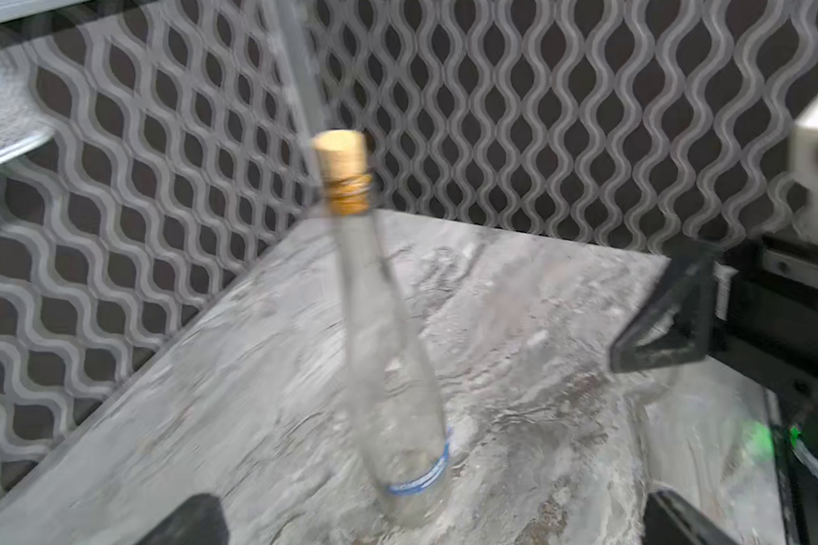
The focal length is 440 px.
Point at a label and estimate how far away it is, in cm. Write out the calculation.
Location: (418, 484)
Edge pixels: (395, 495), (447, 457)
Size in pixels = √((447 - 395)² + (495 - 457)²) = 64 px
Physical size ≈ 5.0 cm
Distance from the camera = focal length · physical size / size in pixels = 440 · 5.0 / 64 = 34.4 cm
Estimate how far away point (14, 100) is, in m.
0.35
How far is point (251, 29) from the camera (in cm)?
70.1
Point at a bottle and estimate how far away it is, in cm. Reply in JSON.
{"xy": [391, 386], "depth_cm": 30.0}
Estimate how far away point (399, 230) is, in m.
0.77
